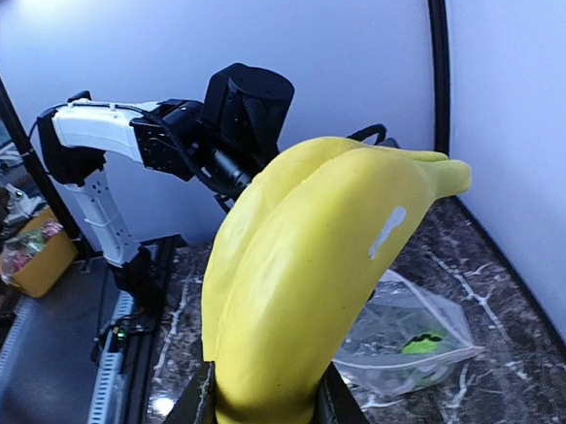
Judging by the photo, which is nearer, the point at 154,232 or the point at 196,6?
the point at 196,6

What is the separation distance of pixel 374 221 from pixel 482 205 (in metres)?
0.73

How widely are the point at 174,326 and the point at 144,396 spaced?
16.0cm

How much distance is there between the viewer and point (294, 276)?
0.07m

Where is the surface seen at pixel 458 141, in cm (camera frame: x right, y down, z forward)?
(42.1, -16.6, 70.8)

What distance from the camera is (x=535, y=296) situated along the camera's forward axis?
50.0 cm

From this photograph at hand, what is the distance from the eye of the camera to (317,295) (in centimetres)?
7.0

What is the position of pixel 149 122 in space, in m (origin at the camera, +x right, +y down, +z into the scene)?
(-0.132, -0.089, 0.305)

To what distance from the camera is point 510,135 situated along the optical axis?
0.51 meters

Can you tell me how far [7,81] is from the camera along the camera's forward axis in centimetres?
55.8

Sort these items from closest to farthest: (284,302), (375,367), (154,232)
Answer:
(284,302), (375,367), (154,232)

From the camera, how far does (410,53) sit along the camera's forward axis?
0.65 meters

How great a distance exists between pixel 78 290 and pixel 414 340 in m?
0.80

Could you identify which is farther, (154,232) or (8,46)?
(154,232)

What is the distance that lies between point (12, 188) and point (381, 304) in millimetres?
1462

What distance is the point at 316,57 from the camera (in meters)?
0.64

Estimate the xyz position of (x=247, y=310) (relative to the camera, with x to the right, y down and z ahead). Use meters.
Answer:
(-0.008, 0.022, 0.071)

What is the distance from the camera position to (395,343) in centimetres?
50.0

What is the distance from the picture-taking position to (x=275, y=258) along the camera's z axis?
0.07m

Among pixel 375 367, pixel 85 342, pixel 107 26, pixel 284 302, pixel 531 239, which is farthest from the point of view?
pixel 85 342

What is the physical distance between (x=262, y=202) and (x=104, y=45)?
27.17 inches

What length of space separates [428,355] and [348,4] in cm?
66.1

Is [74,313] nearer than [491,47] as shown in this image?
No
